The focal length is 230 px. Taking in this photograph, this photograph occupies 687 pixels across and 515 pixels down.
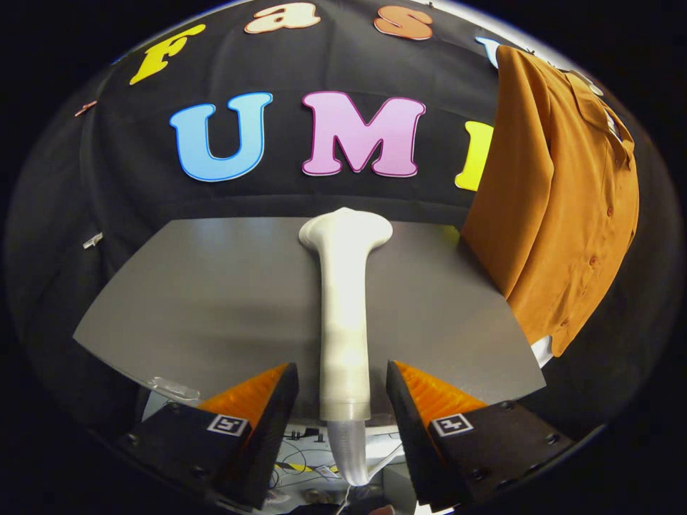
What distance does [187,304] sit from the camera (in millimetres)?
200

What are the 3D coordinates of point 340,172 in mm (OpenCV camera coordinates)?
(-8, -293, 657)

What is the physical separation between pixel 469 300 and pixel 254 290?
0.221 m

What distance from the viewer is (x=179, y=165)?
1.780ft

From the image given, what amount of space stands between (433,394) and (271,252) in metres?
0.246

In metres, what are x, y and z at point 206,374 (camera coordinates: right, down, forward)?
(-0.110, 0.105, 0.140)

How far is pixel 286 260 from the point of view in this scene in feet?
0.878

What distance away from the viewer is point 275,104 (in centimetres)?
49.5

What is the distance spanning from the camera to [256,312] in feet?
0.656

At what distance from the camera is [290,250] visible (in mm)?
285

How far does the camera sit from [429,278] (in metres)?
0.243

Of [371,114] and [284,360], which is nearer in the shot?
[284,360]

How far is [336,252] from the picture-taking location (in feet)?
0.731

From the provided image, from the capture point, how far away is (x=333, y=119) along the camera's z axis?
0.548 meters

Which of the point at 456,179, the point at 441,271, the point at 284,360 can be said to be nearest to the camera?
the point at 284,360

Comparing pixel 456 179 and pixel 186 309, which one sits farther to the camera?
pixel 456 179

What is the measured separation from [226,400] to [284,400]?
0.103ft

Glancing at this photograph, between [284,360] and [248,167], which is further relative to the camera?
[248,167]

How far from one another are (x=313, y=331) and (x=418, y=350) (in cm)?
9.0

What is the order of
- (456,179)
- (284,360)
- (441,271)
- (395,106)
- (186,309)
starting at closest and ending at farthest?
(284,360), (186,309), (441,271), (395,106), (456,179)

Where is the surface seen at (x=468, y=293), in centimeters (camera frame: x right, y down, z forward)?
(13.3, 4.3, 22.2)

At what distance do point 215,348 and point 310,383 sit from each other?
0.089 metres

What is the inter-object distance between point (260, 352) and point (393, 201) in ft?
2.229
